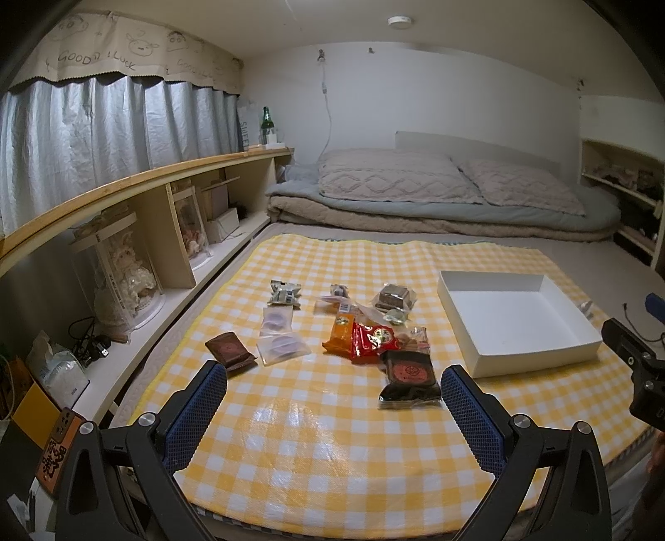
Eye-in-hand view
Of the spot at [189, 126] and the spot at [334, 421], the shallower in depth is the spot at [334, 421].
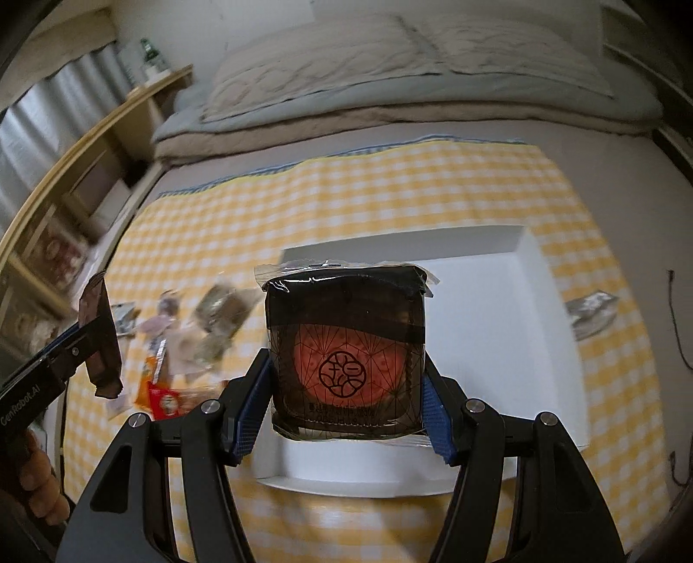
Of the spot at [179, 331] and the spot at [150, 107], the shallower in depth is the spot at [179, 331].
